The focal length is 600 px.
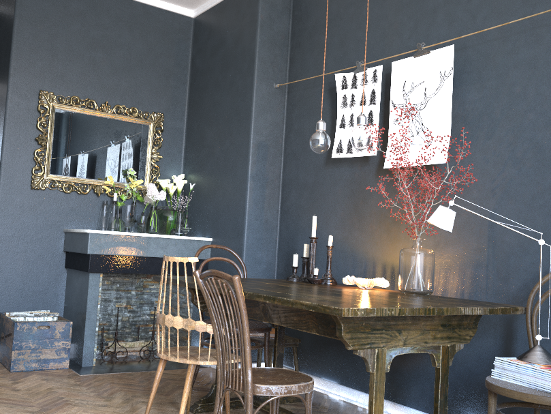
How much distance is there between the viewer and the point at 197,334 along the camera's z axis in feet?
15.7

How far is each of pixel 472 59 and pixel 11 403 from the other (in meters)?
3.09

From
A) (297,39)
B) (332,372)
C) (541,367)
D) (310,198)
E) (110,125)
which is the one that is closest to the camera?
(541,367)

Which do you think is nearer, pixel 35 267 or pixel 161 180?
pixel 35 267

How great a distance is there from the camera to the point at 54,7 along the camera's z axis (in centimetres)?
474

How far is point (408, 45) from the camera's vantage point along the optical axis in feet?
12.0

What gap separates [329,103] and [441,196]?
4.69 feet

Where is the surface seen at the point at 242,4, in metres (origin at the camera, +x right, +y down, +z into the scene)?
(-0.26, -1.59, 4.75)

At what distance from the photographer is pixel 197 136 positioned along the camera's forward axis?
5183 mm

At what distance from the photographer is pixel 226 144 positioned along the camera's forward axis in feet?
15.6

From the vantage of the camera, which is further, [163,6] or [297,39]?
[163,6]

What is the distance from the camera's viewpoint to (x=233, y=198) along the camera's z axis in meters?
4.58

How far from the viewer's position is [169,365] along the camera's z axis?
14.8 ft

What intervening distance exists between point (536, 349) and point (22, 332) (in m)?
3.15

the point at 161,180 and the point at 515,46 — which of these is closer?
the point at 515,46

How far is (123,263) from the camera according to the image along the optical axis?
4409 millimetres

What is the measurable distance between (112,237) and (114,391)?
1.16 metres

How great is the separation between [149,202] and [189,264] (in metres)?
0.72

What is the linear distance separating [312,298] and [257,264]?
6.79ft

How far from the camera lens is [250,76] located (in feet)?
14.9

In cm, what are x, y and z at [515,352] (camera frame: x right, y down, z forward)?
(114, 70, 290)

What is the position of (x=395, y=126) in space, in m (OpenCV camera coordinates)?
(0.70, -0.47, 3.55)

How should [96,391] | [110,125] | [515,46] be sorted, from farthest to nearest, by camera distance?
[110,125] → [96,391] → [515,46]
